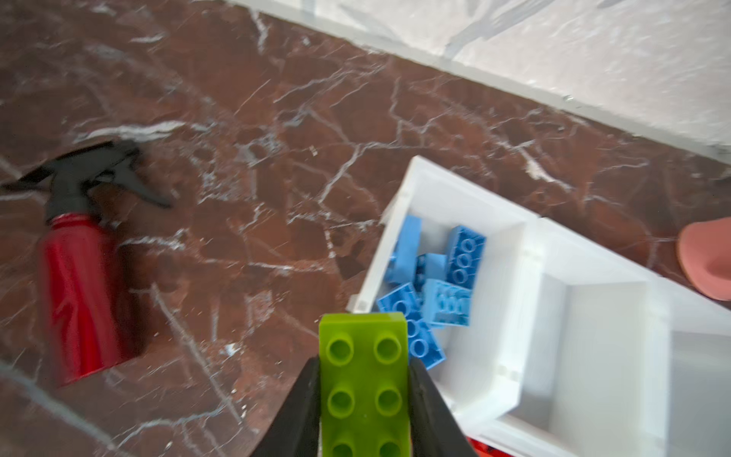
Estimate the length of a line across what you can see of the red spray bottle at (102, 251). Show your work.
Actual span ≈ 17.5 cm
Edges: (73, 151), (133, 356)
Span in pixels = √((133 − 73)² + (356 − 151)²) = 214 px
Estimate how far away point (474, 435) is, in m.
0.214
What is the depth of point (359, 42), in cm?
33.6
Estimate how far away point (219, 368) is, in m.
0.228
